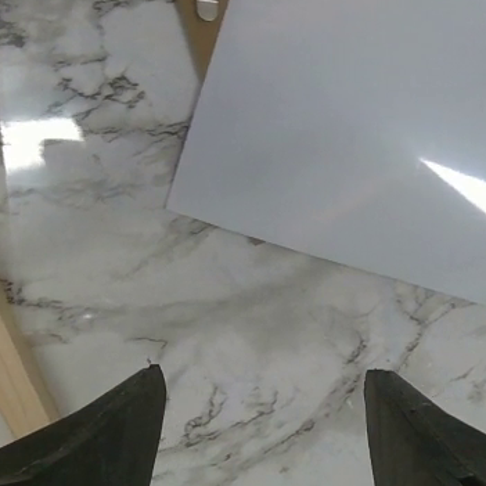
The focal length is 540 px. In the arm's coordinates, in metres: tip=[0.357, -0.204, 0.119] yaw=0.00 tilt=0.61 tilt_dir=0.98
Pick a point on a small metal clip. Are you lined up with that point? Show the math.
Small metal clip: at (207, 7)
Going straight down, the gripper lands at: (193, 280)
Offset right in the picture ~ 0.010 m
Offset up in the picture ~ 0.104 m
Picture right, in the arm's axes = (cos(yaw), sin(yaw)) = (cos(0.00), sin(0.00)) = (1.000, 0.000)
Picture up, in the arm's axes = (-sin(yaw), cos(yaw)) = (0.000, 1.000)
Move = offset right * picture right + offset up * picture up = 0.010 * (1.000, 0.000) + 0.104 * (0.000, 1.000) = (0.010, 0.104) m
New position = tip + move = (0.357, -0.204) + (0.010, 0.104) = (0.367, -0.100) m
Length of the move = sqrt(0.010**2 + 0.104**2) = 0.104 m
Lined up (within 0.02 m)? 0.104 >= 0.02, so no
